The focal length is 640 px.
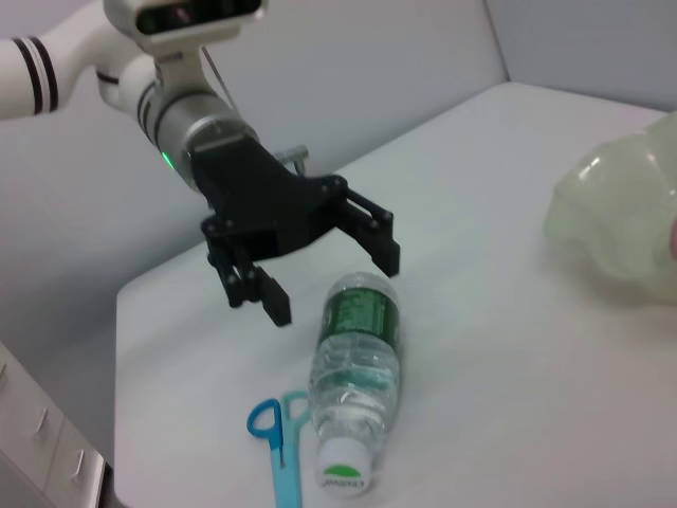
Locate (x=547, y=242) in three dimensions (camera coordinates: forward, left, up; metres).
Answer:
(0.531, -0.167, 0.011)

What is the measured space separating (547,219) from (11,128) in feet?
1.982

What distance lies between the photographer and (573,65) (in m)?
0.739

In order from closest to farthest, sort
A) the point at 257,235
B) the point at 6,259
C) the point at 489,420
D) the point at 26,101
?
the point at 257,235
the point at 489,420
the point at 26,101
the point at 6,259

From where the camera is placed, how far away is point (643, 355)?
0.393m

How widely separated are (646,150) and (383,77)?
432 mm

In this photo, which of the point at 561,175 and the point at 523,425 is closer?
the point at 523,425

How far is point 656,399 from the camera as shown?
0.363 metres

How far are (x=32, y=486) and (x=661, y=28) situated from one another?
1.667 meters

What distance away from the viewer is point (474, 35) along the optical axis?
857 millimetres

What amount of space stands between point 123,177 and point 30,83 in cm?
34.0

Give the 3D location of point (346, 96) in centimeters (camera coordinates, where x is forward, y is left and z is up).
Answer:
(86.0, -0.1, 21.3)

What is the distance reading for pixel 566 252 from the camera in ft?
1.669

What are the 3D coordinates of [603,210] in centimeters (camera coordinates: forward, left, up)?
(48.9, -19.5, 3.5)

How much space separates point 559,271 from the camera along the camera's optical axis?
0.493 m

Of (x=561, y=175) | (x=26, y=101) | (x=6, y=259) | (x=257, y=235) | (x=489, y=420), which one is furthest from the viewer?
(x=6, y=259)

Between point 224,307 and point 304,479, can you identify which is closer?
point 304,479

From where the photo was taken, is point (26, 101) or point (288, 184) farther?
point (26, 101)

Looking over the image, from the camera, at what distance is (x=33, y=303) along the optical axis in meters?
0.820

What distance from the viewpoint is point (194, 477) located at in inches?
18.31

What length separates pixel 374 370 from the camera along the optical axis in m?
0.411

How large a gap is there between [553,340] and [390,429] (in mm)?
125

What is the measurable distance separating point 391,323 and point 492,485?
135 millimetres
